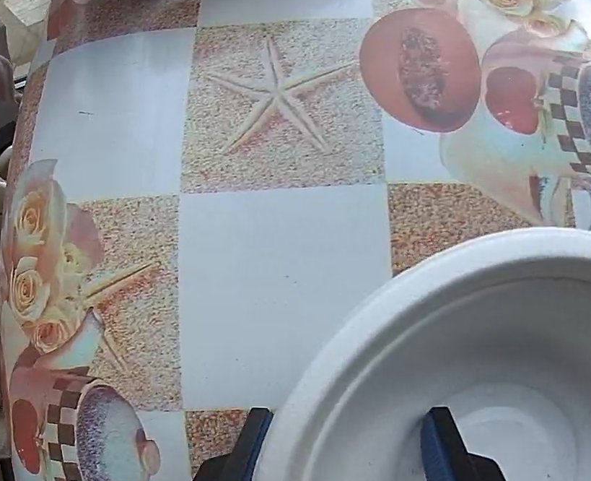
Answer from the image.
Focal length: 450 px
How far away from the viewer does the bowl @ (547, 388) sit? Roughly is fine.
4 inches

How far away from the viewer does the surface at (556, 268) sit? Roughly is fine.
3 inches

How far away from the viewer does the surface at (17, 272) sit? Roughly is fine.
5 inches

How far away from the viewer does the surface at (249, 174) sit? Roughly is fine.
5 inches

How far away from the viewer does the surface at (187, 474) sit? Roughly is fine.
5 inches

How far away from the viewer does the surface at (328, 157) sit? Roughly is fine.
5 inches

